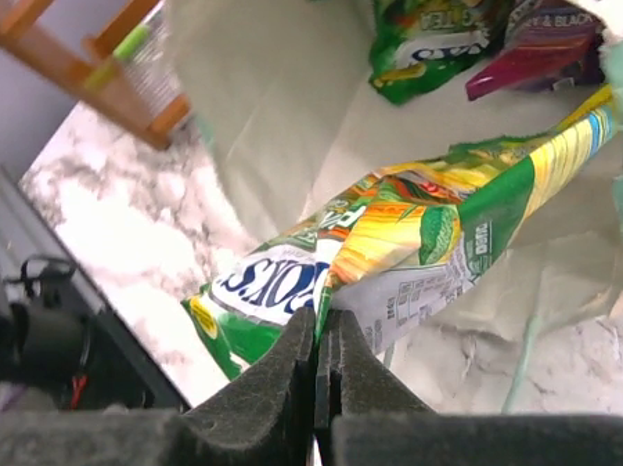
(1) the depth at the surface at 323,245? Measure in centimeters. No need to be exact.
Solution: Around 15 centimeters.
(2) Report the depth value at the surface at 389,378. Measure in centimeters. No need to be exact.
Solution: Close to 9 centimeters.
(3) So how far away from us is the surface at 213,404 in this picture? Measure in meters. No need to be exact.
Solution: It's about 0.08 meters away.
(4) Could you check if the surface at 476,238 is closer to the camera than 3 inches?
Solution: No.
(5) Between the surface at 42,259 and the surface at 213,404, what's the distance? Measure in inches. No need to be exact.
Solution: About 20 inches.
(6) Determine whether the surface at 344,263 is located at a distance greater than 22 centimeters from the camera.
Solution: No.
